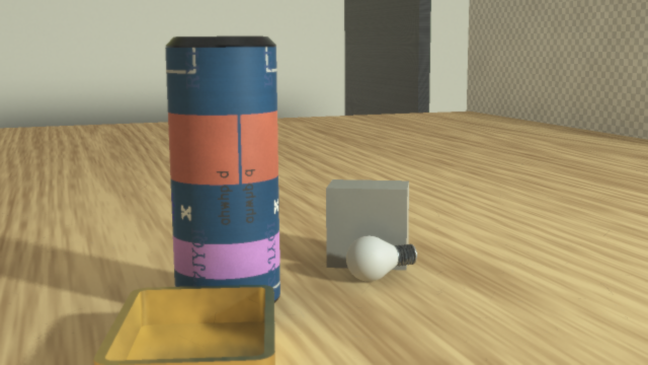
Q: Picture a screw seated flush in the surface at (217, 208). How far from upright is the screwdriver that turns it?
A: 90 degrees
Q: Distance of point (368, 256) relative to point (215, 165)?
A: 0.108 m
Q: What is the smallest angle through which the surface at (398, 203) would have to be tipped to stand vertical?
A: 0 degrees
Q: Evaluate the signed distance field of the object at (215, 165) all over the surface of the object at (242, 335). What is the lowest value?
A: 0.009 m
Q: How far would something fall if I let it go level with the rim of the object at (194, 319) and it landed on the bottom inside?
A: 0.017 m
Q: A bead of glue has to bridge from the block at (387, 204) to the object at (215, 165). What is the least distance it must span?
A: 0.056 m
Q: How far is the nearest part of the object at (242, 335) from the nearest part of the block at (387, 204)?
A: 0.104 m
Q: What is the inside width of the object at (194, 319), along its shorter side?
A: 0.057 m
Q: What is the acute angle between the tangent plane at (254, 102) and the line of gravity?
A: 0 degrees
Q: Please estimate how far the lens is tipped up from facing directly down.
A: 80 degrees
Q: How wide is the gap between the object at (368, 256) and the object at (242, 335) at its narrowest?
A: 0.077 m
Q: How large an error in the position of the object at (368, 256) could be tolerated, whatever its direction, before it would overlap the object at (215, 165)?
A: 0.044 m
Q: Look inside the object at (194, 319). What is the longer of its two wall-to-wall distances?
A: 0.082 m
